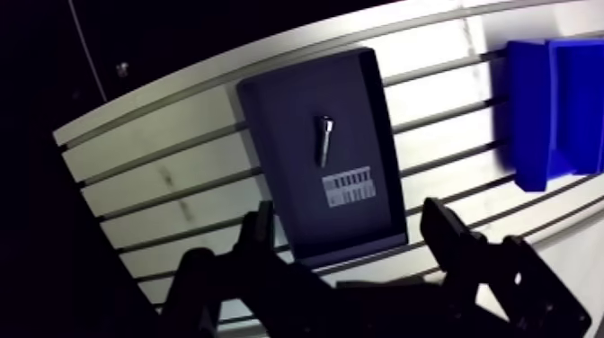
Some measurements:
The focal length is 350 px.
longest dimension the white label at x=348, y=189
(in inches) 2.0 inches
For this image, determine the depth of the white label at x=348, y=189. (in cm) 35.4 centimetres
